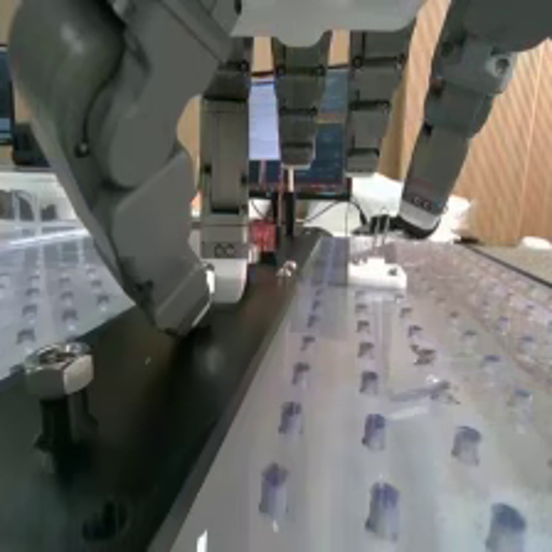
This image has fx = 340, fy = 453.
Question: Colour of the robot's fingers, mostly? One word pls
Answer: Grey

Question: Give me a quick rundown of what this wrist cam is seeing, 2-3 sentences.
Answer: A grey multi-fingered robot hand reaches down from the top of the frame over a work surface. Below it are pale translucent panels with rows of small holes or pegs, split by a dark strip with a metal bolt standing at the left. Monitors and a wood-panelled wall are blurred in the background.

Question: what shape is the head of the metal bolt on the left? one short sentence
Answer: It's hexagonal.

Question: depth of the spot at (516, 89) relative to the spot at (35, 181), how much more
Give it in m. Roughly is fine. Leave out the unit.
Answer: 1.14

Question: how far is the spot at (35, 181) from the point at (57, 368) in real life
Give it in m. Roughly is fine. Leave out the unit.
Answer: 1.33

